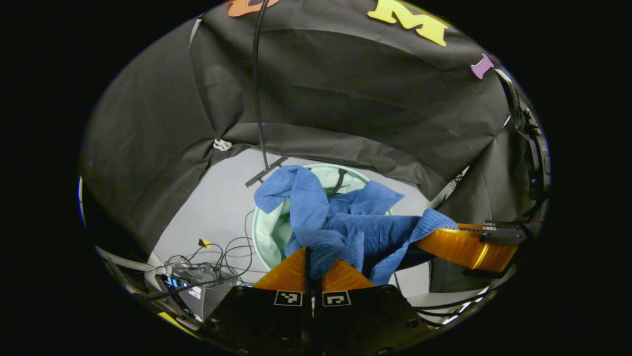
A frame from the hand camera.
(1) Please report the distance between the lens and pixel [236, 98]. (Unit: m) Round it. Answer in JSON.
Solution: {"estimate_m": 0.64}
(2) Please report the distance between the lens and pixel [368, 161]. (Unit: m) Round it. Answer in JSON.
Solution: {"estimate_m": 0.85}
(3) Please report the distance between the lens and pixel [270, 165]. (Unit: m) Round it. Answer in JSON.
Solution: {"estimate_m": 0.83}
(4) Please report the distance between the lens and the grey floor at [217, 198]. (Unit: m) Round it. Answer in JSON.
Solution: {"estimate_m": 0.73}
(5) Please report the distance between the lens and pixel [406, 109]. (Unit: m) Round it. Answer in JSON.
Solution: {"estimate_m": 0.54}
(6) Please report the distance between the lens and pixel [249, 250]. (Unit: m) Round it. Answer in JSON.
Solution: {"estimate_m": 0.61}
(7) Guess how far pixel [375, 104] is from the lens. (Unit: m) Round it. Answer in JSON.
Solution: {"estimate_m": 0.56}
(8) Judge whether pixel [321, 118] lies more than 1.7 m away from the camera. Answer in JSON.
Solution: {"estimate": false}
